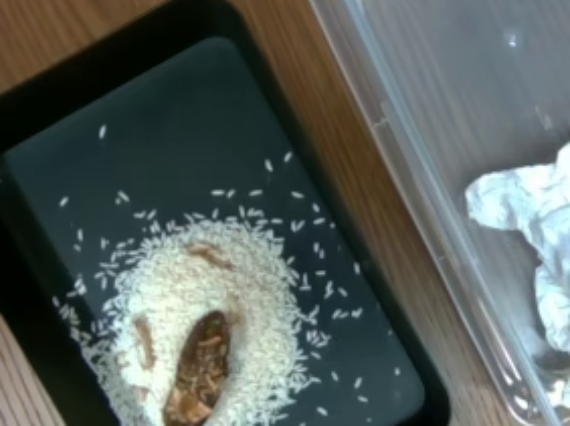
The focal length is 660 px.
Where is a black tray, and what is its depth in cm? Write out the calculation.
Location: (168, 85)
Edge pixels: (36, 371), (338, 203)
Size in the image = sqrt((338 - 36)^2 + (371 - 203)^2) = 346 px
Actual size ≈ 19.2 cm
Distance = focal length * actual size / size in the image = 660 * 19.2 / 346 = 36.6 cm
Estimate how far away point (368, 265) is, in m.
0.381
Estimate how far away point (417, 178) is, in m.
0.371
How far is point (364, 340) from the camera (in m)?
0.385
